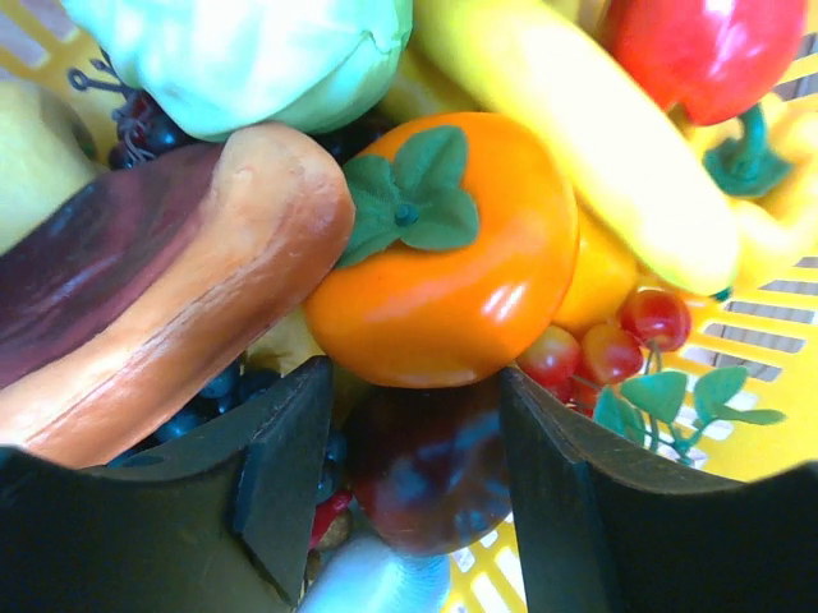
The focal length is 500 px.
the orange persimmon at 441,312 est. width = 5.7 cm.
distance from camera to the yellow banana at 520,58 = 14.2 cm.
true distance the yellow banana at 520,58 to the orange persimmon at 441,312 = 8.0 cm.
